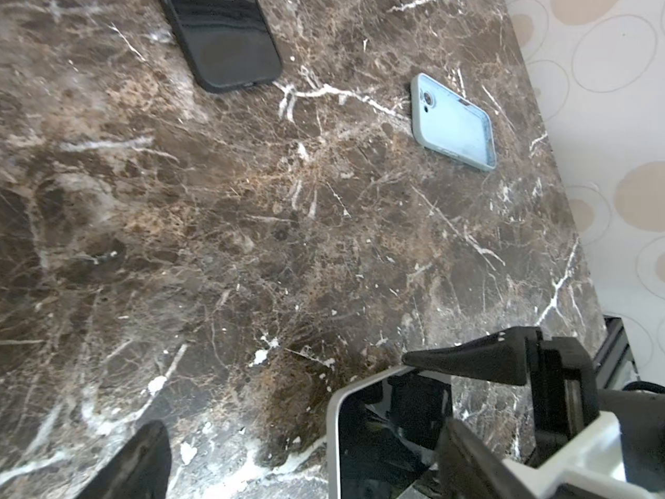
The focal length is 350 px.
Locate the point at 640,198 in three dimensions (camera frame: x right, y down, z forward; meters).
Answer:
(0.494, -0.079, 0.615)

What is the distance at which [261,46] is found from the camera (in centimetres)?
26.0

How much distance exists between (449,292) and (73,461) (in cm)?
32.0

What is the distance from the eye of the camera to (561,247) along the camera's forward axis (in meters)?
0.566

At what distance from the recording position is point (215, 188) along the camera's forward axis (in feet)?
0.737

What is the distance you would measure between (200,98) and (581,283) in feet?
2.010

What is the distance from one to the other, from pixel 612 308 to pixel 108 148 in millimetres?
806

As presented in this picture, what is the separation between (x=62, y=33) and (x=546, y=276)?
0.574 metres

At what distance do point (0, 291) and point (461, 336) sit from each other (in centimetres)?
35.7

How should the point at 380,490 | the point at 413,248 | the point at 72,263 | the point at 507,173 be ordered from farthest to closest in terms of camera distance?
the point at 507,173
the point at 413,248
the point at 380,490
the point at 72,263

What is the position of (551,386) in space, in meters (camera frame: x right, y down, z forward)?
(0.122, 0.072, 0.212)

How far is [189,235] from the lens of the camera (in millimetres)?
209

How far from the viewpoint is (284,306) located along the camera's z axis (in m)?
0.243

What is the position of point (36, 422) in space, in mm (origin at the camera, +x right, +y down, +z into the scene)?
(-135, 74, 151)

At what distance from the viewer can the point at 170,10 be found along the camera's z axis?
219 millimetres

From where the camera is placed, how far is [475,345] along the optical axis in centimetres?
22.9

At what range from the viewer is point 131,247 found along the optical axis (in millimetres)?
187

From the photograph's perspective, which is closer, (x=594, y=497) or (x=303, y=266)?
(x=594, y=497)

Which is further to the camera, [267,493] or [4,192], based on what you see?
[267,493]

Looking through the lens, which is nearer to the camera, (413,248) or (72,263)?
(72,263)

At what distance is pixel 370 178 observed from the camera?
321 millimetres

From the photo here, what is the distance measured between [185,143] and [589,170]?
2.277ft

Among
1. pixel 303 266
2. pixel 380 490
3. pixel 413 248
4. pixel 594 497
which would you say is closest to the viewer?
pixel 594 497
